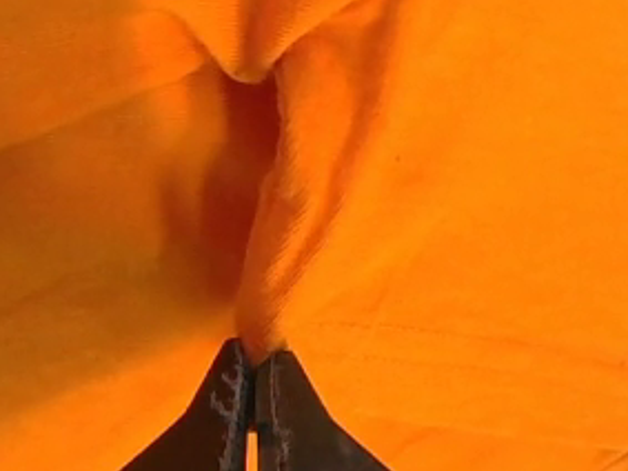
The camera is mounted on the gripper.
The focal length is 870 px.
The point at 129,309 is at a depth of 0.145 m.
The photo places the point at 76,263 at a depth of 0.136 m.
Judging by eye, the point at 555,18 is 0.164 m from the camera.
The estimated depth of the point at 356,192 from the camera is 0.151 m.
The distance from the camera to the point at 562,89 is 0.175 m.
